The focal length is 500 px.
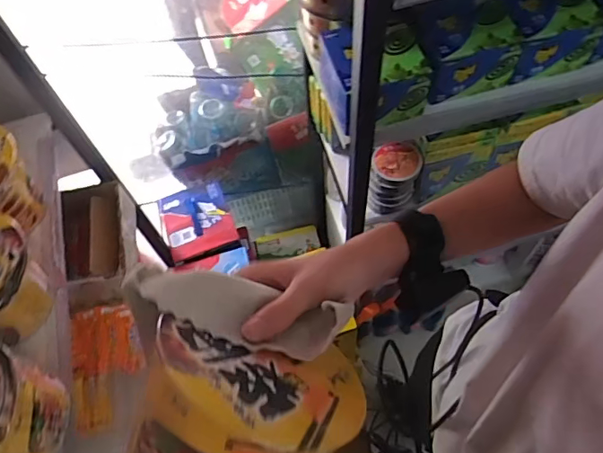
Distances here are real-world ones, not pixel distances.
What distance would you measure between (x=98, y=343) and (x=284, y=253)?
811 mm

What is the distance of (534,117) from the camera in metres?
0.848

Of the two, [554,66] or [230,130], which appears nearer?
[554,66]

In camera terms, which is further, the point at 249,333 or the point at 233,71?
the point at 233,71

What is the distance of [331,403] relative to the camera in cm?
31.9

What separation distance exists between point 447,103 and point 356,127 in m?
0.156

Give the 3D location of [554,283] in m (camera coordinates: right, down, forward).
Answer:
(0.198, 0.045, 0.394)

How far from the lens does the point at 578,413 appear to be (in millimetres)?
356

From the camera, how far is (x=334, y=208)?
1.402 metres

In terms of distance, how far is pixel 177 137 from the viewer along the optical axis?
52.46 inches

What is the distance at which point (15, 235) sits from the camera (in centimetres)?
57.5

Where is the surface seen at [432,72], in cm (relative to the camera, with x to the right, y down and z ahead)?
(18.8, -22.0, 72.1)

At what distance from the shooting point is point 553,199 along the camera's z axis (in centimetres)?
43.2

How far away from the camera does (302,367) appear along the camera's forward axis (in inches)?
13.31

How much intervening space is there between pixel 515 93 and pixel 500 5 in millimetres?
136

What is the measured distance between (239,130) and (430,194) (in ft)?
1.842

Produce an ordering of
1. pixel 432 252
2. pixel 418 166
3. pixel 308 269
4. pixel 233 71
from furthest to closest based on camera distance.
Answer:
pixel 233 71 → pixel 418 166 → pixel 432 252 → pixel 308 269

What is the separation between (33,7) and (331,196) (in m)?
1.304

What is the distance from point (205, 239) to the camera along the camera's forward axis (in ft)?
4.163

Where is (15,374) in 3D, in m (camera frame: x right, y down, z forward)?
(-0.276, 0.143, 0.486)

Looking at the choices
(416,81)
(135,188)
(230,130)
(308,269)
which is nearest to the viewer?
(308,269)

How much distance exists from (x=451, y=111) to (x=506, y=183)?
0.360 meters

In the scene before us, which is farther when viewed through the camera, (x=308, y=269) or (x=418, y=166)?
(x=418, y=166)
